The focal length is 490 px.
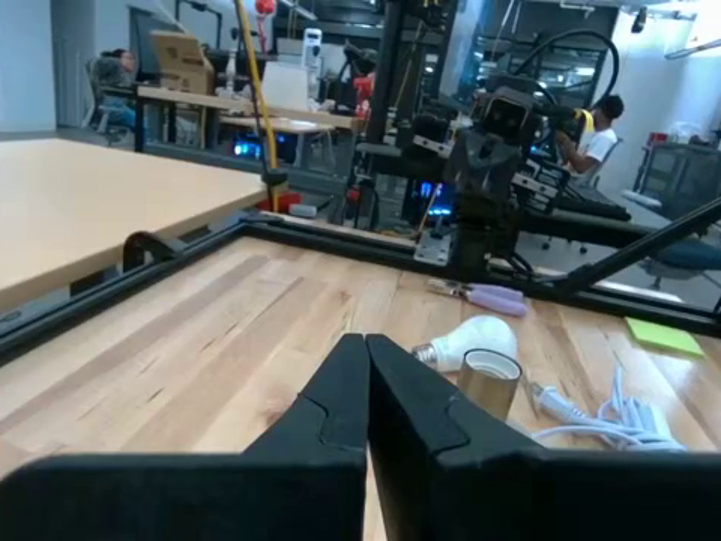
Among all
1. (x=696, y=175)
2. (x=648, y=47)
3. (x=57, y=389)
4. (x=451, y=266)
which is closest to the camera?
(x=57, y=389)

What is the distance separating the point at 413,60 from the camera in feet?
4.08

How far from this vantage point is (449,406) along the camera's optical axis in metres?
0.07

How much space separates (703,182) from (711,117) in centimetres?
158.7

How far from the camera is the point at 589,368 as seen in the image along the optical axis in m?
0.55

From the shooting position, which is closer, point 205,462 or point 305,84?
point 205,462

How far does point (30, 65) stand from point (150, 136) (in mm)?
3301

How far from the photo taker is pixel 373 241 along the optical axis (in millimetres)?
825

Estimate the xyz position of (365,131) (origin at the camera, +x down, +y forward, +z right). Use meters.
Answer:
(-0.344, 1.216, 0.010)

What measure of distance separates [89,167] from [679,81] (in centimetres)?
531.9

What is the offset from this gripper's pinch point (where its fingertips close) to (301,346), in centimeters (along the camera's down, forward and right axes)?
(5.5, 37.1, -6.0)

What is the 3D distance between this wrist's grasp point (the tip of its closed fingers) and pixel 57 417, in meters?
0.31

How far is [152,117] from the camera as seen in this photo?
9.375 feet

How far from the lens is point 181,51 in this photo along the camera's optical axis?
96.63 inches

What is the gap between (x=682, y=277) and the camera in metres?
3.12

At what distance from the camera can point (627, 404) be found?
0.41m

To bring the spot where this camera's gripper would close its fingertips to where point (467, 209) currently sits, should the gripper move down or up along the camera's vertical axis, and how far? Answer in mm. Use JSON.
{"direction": "up", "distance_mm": 108}

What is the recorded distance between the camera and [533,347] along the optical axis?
22.68 inches

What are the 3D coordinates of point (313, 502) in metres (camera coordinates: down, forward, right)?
(0.017, 0.036, -0.004)

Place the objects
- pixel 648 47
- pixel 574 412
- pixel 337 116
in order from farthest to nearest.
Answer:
pixel 648 47 → pixel 337 116 → pixel 574 412

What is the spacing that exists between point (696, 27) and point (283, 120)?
429.4 centimetres

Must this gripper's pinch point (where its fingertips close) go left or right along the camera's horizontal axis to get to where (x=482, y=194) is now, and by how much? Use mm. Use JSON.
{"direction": "right", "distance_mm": 134}

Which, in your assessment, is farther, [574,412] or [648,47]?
[648,47]

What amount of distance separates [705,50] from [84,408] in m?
5.77

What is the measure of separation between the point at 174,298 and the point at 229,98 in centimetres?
222.3

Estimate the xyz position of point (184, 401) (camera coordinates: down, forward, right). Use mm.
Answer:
(102, 365, -137)
